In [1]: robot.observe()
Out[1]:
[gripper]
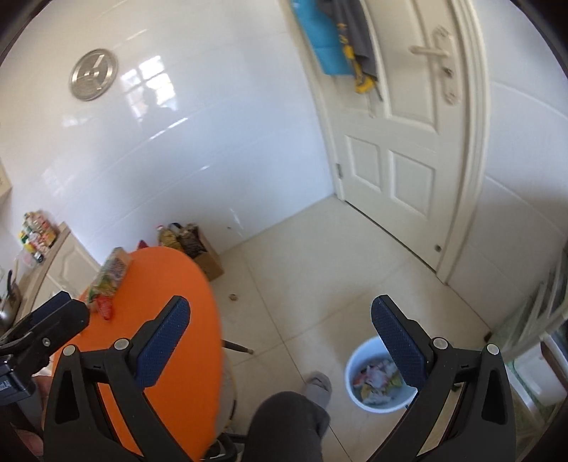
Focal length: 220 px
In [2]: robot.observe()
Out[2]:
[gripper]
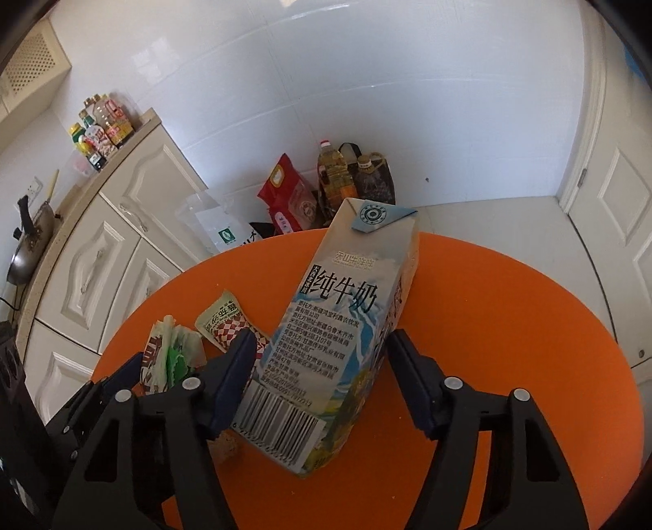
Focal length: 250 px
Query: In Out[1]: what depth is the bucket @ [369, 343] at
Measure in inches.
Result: Somewhere near 22.9 in.
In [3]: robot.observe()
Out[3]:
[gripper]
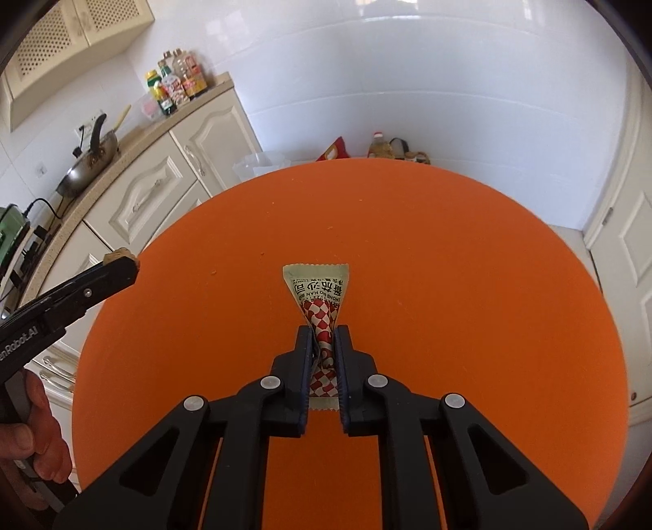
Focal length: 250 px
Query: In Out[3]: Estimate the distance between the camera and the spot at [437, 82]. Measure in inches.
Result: That's 25.4 in.
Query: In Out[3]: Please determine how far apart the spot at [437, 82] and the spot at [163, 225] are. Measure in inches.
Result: Roughly 42.7 in.
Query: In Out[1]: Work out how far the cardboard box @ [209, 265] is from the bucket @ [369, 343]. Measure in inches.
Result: I get 38.5 in.
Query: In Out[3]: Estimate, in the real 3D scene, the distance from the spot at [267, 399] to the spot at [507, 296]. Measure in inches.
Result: Straight line: 6.2 in.
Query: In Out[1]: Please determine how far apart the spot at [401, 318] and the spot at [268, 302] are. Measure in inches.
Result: They're about 42.8 in apart.
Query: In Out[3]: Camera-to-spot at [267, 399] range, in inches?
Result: Estimated at 2.8 in.
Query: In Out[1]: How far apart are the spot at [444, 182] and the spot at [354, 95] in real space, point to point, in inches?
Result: ~22.3 in
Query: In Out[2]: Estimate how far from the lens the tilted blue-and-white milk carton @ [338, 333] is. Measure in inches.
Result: About 3.7 in from the camera.
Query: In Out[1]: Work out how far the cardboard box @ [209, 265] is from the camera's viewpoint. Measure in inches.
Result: The depth is 49.4 in.
